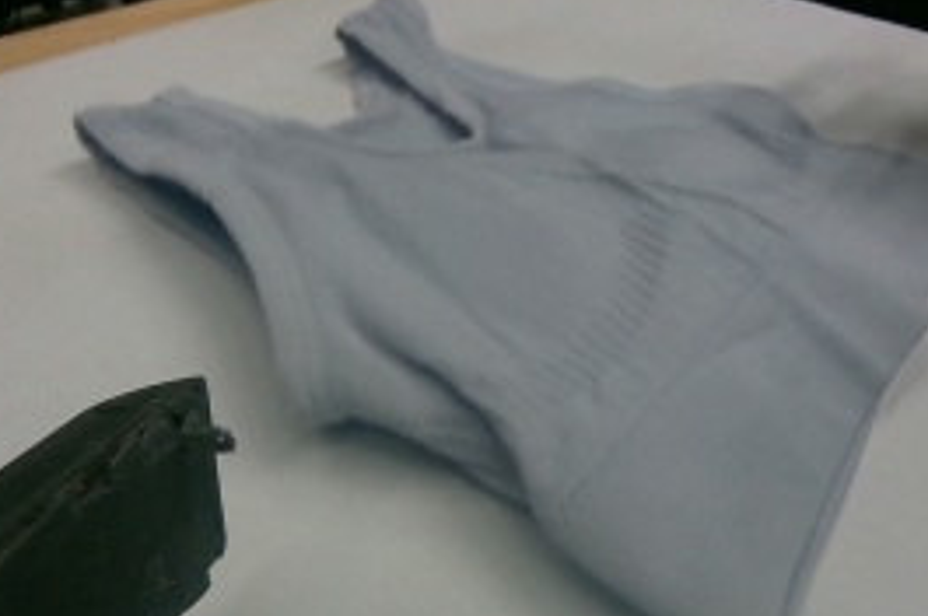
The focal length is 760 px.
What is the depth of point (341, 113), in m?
0.38
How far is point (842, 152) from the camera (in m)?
0.38
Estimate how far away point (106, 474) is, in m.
0.07
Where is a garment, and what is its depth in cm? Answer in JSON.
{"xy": [590, 278], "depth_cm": 23.8}
